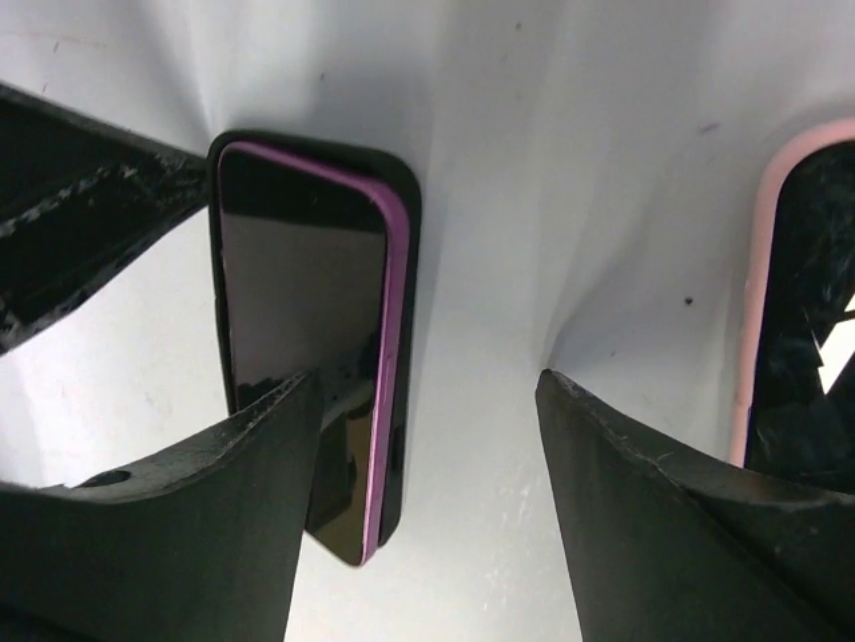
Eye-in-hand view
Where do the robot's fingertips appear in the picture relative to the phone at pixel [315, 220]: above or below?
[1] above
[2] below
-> [2]
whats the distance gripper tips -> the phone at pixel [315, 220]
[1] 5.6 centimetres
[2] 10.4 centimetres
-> [1]
